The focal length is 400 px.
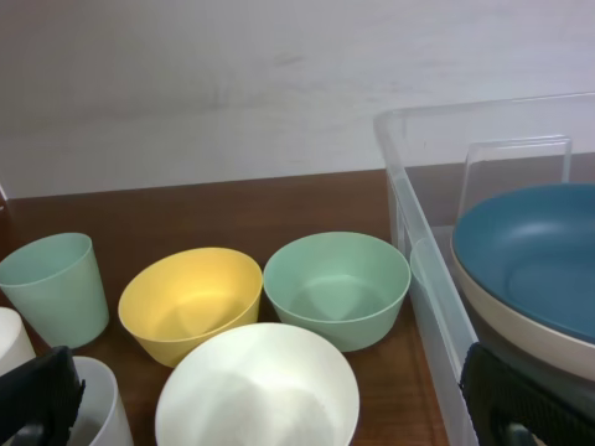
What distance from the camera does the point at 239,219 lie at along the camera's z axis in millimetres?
523

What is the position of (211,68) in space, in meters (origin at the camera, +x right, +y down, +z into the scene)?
(-0.122, -0.217, 0.560)

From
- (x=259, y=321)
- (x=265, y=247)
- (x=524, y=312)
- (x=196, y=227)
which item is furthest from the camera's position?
(x=196, y=227)

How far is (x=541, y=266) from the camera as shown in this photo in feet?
1.18

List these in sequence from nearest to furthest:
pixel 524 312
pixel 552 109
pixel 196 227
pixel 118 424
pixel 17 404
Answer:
pixel 17 404
pixel 118 424
pixel 524 312
pixel 552 109
pixel 196 227

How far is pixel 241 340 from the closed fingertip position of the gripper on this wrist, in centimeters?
19.6

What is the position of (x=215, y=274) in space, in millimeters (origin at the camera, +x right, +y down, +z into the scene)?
(-80, 49, 383)

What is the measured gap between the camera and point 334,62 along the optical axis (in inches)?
21.65

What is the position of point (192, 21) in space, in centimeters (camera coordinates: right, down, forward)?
(-14.1, -27.1, 53.2)

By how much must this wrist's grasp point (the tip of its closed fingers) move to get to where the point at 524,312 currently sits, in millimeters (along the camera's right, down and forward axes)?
(147, 22, 161)

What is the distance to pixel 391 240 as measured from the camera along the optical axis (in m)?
0.44

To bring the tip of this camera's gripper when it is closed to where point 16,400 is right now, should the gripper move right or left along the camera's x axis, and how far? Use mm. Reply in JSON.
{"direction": "left", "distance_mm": 45}

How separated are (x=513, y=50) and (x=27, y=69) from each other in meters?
0.68

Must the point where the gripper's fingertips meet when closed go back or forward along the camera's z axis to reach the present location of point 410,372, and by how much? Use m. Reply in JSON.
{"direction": "forward", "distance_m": 0.201}

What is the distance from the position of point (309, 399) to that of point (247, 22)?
18.48 inches

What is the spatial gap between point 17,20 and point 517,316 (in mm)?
691

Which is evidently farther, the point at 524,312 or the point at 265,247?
the point at 265,247

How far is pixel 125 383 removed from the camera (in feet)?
1.01

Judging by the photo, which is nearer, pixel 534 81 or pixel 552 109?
pixel 552 109

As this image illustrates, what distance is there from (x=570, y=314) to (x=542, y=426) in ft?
0.97

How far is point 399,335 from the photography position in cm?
32.7

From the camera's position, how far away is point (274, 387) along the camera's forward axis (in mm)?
284

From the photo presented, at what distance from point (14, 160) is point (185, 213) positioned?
1.114ft

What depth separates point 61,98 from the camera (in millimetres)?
589

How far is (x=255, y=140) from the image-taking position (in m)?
0.61

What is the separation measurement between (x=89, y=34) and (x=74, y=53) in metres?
0.04

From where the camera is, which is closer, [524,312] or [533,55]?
[524,312]
